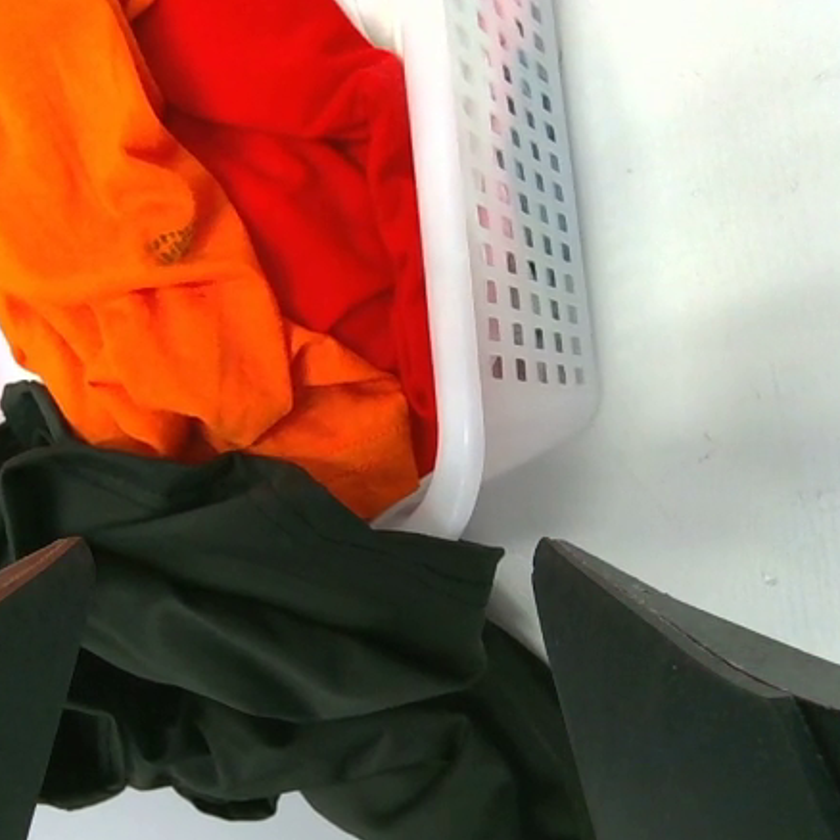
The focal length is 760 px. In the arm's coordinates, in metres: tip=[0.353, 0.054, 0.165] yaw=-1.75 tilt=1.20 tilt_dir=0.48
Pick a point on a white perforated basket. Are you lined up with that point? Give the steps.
White perforated basket: pixel (490, 129)
Spot straight below the gripper: (723, 508)
Offset right in the image: about -0.033 m
Offset up in the image: about 0.111 m
Image right, in the arm's axes = (cos(yaw), sin(yaw)) = (cos(-1.75), sin(-1.75)) = (-0.178, -0.984)
Image up, in the arm's axes = (-sin(yaw), cos(yaw)) = (0.984, -0.178)
Move = offset right * image right + offset up * image up = -0.033 * (-0.178, -0.984) + 0.111 * (0.984, -0.178) = (0.115, 0.013) m
New position = tip + move = (0.353, 0.054) + (0.115, 0.013) = (0.468, 0.067) m
Length of the move = sqrt(0.115^2 + 0.013^2) = 0.116 m
Lined up (within 0.02 m)? 0.116 >= 0.02, so no
